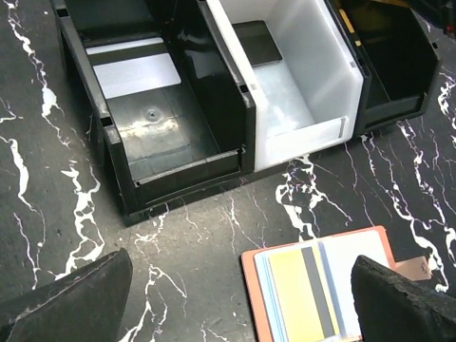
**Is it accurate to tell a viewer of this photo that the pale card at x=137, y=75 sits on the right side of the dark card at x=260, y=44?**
no

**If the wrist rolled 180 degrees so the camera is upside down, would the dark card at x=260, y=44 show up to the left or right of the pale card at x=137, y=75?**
left

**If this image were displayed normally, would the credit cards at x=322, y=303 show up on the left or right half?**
right

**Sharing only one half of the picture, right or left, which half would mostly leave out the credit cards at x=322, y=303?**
left

